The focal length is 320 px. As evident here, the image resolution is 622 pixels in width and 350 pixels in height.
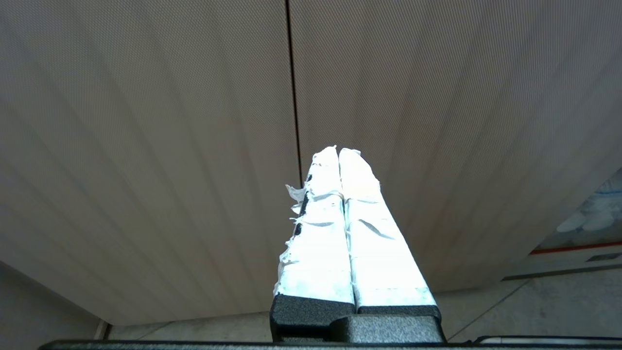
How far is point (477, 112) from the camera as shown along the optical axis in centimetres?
49.1

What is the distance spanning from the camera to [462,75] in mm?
445

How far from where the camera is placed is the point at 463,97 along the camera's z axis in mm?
474

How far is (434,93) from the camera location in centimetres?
46.3
